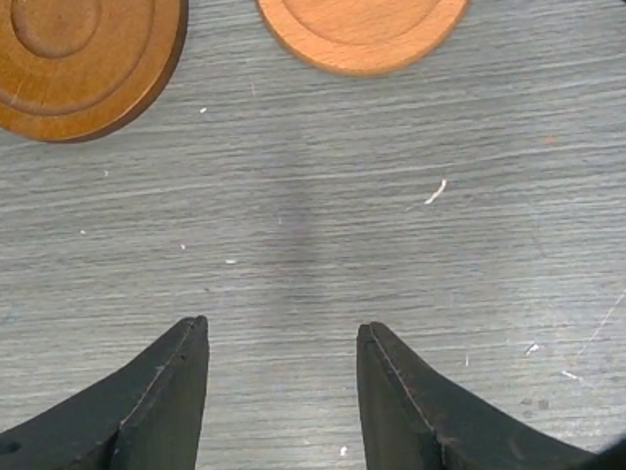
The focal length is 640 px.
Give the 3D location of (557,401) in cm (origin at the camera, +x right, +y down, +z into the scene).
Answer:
(9.6, 6.6, 25.1)

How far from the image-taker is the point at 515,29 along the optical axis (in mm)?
253

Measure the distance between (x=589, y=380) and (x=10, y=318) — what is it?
245mm

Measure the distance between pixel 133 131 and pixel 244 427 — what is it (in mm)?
134

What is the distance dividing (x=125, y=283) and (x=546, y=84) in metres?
0.190

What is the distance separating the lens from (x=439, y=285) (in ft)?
0.838

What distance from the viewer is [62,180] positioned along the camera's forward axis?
10.70 inches

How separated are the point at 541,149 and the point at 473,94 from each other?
0.112ft

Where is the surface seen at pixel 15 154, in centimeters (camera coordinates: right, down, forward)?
(-13.1, -3.5, 27.4)

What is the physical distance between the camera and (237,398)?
26.4cm

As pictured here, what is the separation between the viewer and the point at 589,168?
0.819ft

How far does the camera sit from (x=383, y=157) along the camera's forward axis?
25.8 centimetres

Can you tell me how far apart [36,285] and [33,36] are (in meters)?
0.107

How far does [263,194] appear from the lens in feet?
0.862

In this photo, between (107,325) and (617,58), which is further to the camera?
(107,325)

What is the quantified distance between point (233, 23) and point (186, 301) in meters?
0.117

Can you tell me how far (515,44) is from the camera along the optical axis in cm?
25.3

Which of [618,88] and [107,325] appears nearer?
[618,88]

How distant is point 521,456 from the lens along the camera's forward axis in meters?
0.069

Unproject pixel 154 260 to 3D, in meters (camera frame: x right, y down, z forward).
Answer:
(-0.068, 0.011, 0.267)
